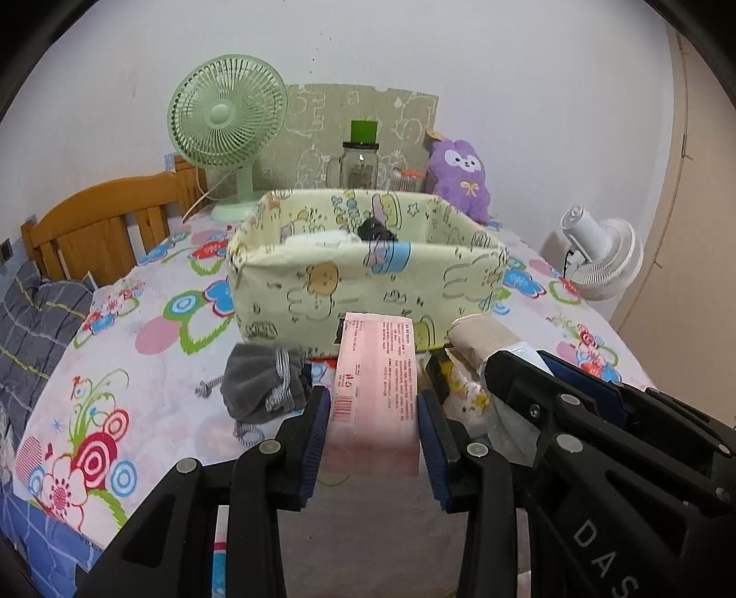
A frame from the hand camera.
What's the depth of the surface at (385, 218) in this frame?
30.1 cm.
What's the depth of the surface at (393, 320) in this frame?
16.1 cm.
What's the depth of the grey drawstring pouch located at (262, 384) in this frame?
15.8 cm.
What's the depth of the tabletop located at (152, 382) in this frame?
18.2 cm.
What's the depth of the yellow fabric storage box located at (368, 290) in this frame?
18.4 cm.
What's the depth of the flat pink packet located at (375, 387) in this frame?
12.6 cm.
